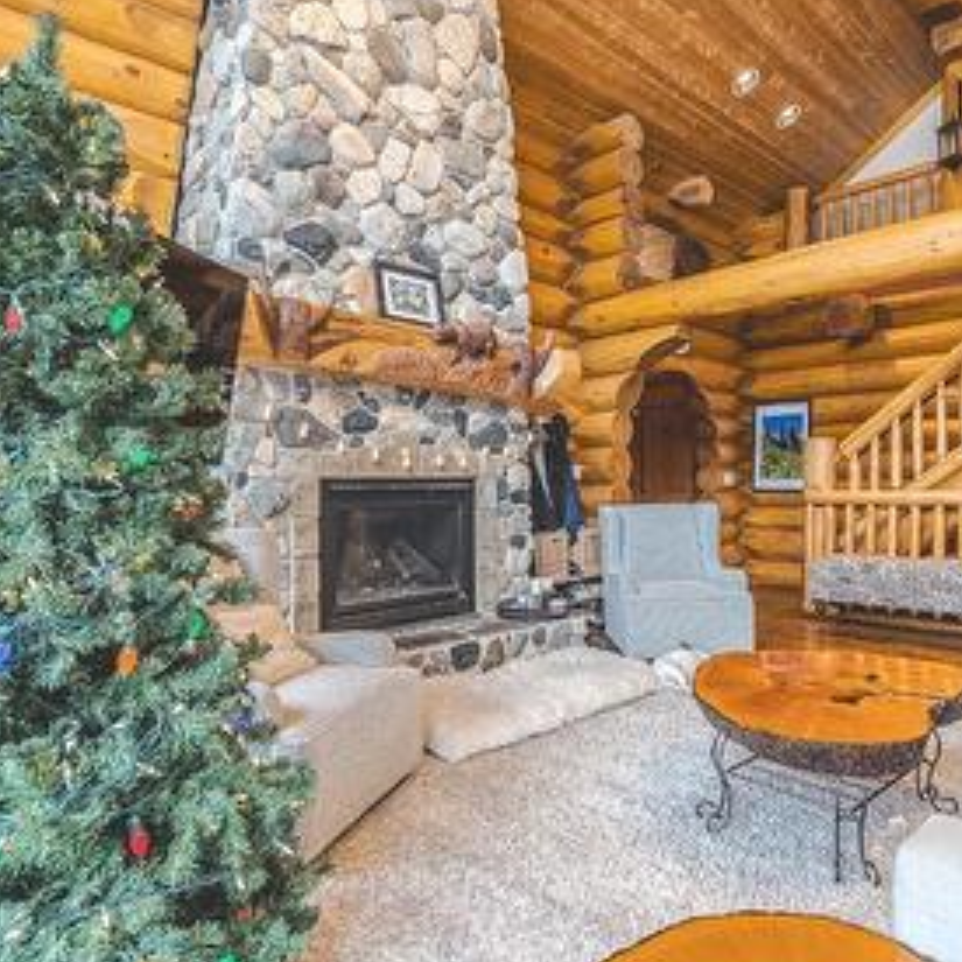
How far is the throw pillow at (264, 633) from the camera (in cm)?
249.8
